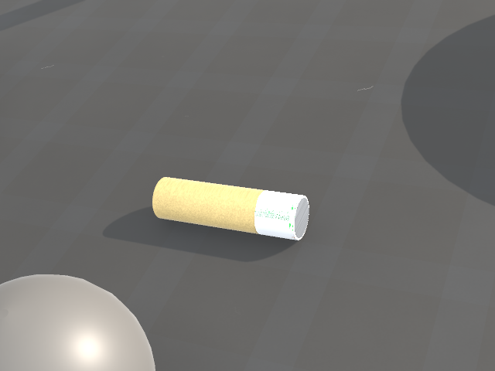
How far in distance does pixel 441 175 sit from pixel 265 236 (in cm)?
8.0

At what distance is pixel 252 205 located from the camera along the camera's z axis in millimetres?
290

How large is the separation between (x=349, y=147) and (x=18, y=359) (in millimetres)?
192

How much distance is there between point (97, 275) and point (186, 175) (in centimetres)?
6.8

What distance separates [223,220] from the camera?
0.971 feet

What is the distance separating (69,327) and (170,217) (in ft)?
0.380

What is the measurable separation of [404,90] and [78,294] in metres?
0.215

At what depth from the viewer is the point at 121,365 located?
20.1 centimetres

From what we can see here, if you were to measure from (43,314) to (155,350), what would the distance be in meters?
0.074

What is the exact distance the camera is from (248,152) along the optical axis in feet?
1.133

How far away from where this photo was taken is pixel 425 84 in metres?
0.363

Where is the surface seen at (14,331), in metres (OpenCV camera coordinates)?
(-0.062, 0.039, 0.193)

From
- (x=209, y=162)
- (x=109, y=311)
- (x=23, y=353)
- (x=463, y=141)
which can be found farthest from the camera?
(x=209, y=162)

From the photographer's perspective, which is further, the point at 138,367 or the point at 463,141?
the point at 463,141

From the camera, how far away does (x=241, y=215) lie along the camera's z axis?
291mm

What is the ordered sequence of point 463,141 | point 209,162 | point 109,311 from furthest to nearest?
1. point 209,162
2. point 463,141
3. point 109,311

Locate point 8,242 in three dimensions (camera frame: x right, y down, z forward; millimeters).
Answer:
(-108, 26, 326)

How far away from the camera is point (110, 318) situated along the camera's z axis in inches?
8.16

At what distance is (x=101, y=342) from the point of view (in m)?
0.199

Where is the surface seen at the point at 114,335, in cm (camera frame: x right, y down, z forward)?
(-3.8, 4.2, 20.4)

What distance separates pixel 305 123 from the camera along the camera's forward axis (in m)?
0.355

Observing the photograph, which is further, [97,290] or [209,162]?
[209,162]
